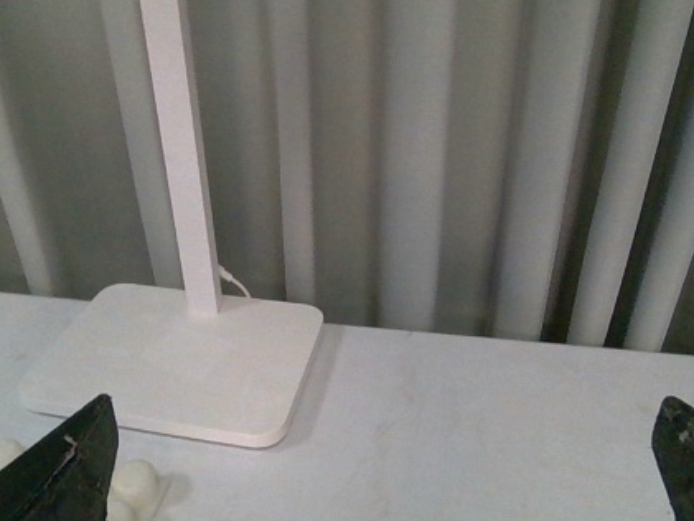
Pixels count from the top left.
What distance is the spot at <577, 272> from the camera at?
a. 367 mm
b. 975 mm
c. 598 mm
c
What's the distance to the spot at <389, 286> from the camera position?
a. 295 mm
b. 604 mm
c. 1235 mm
b
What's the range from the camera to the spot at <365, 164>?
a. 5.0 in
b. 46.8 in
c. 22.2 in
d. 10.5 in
c
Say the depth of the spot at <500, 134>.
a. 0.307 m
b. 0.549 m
b
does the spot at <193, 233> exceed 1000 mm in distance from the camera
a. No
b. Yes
a
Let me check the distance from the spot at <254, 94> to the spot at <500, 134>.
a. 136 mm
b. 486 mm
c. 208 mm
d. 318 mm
c
